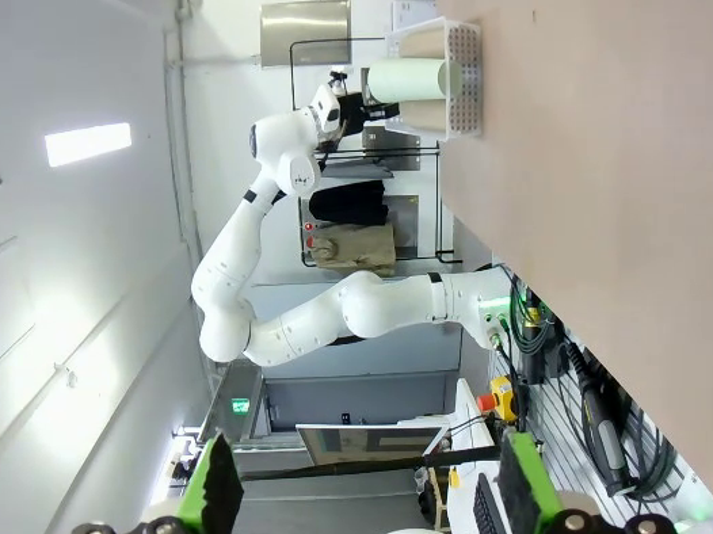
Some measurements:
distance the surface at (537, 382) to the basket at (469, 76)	0.60 meters.
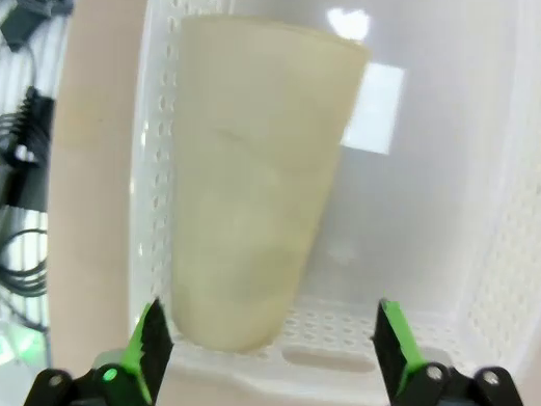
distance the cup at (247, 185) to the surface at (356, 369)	0.18 meters.
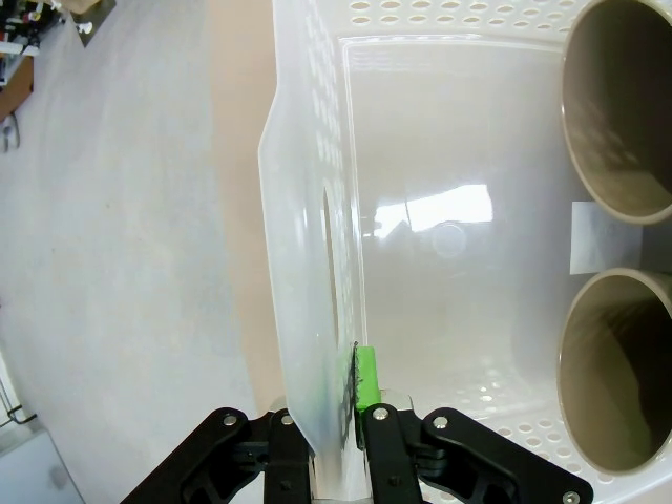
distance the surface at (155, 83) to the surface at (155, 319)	0.96 meters.
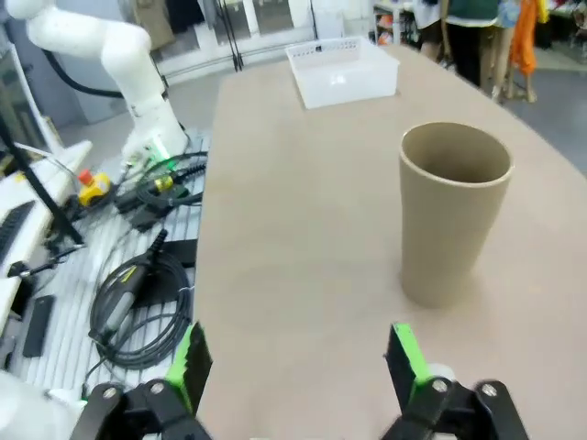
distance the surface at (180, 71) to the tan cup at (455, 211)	4.17 meters.
